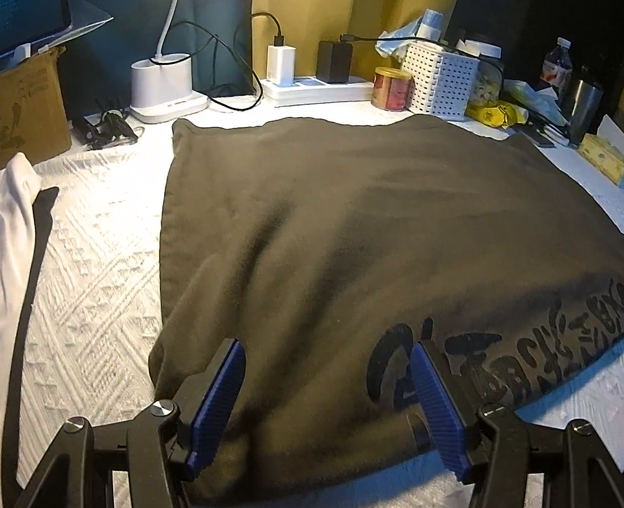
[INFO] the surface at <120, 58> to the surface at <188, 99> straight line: 13 cm
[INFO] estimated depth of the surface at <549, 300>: 19 cm
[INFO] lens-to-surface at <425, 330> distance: 16 cm
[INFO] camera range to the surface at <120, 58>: 33 cm
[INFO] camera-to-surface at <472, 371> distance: 15 cm
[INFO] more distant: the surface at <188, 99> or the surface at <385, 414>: The surface at <188, 99>
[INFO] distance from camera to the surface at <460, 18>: 63 cm
